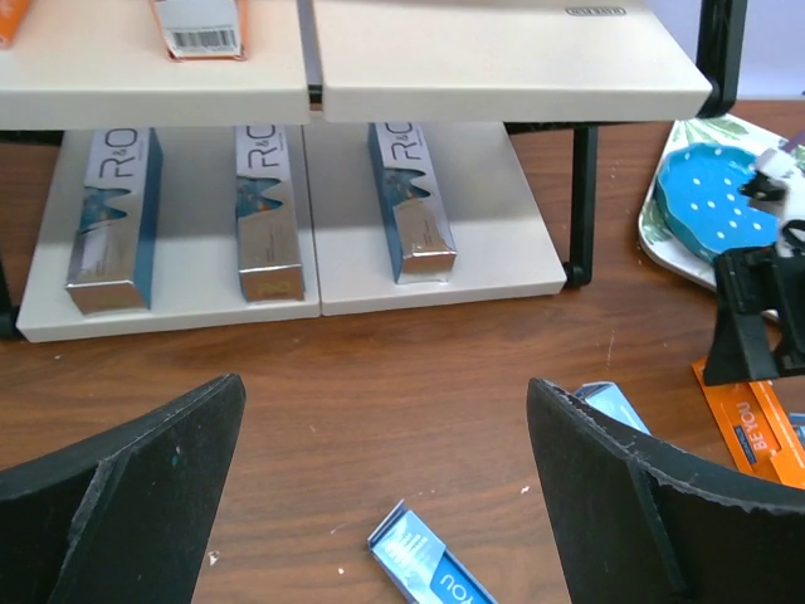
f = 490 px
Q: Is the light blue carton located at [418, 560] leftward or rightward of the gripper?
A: right
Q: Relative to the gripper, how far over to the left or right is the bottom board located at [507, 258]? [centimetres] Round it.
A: 10 cm to the right
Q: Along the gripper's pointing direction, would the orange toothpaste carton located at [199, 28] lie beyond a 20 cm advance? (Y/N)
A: N
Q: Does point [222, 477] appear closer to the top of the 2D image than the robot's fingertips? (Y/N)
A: N
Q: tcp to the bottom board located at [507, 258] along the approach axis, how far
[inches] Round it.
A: about 10 in
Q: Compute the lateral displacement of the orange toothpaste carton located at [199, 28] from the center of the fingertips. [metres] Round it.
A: 0.09 m to the left
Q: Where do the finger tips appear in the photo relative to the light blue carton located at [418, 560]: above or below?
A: above
